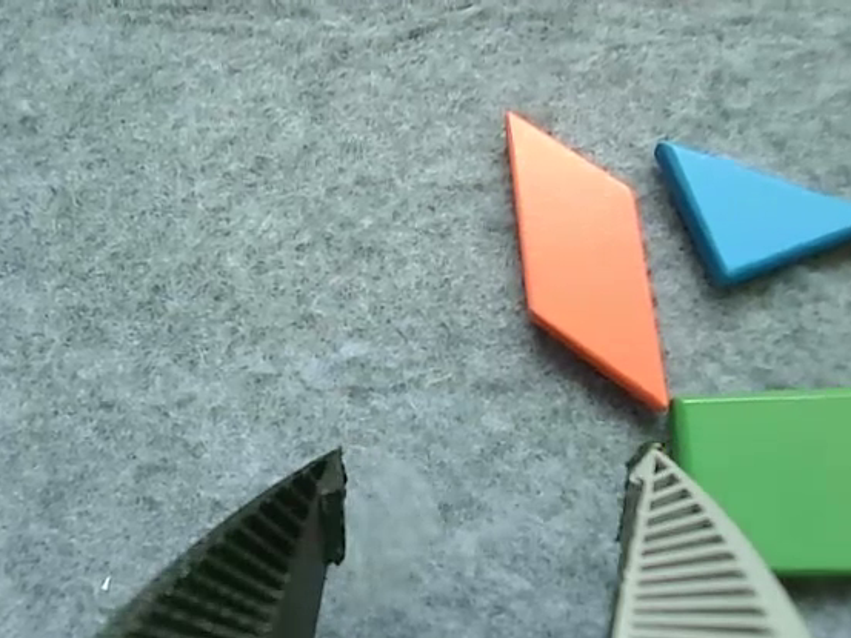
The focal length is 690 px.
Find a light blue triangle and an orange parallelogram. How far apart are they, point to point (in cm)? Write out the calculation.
Light blue triangle: pixel (754, 222), depth: about 14.3 cm
Orange parallelogram: pixel (587, 283), depth: about 14.6 cm
Gap across the image: about 3.6 cm
Depth gap = 14.6 - 14.3 = 0.3 cm
Distance = sqrt(gap across the image^2 + depth gap^2) = sqrt(3.6^2 + 0.3^2) = 3.6 cm
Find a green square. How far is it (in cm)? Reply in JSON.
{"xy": [785, 460], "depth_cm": 13.2}
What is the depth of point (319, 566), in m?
0.113
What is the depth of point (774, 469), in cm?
13.2
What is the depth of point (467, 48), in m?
0.173
